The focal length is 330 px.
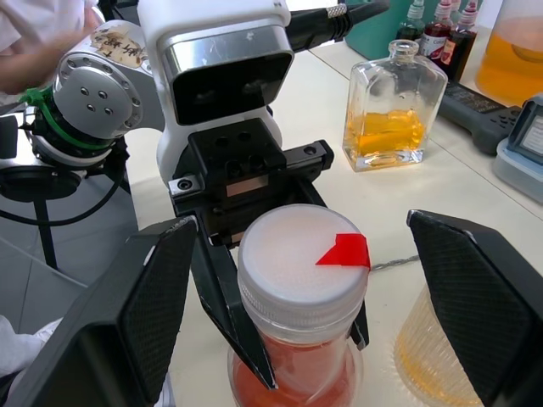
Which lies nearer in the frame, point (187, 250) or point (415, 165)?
point (187, 250)

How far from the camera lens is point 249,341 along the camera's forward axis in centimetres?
11.6

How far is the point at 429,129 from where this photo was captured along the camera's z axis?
0.379 m

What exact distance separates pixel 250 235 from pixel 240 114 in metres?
0.059

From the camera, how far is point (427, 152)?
1.414 ft

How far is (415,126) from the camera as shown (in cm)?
37.2

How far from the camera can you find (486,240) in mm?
72

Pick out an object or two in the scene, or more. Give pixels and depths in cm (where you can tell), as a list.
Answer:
- ribbed glass [437,360]
- white cap [303,265]: 9.9 cm

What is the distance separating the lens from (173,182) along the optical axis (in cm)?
13.9

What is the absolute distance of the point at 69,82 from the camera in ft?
0.667

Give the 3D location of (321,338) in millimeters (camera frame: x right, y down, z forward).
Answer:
(15, 41, 99)

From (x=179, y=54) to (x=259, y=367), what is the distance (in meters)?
0.103

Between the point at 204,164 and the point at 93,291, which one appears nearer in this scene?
the point at 93,291

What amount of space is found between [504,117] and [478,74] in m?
0.169

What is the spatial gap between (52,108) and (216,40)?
0.609 ft

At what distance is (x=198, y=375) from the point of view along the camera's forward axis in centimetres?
24.4

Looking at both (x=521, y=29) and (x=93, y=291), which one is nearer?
(x=93, y=291)

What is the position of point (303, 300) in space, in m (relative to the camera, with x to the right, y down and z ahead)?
(0.009, 0.027, 0.091)
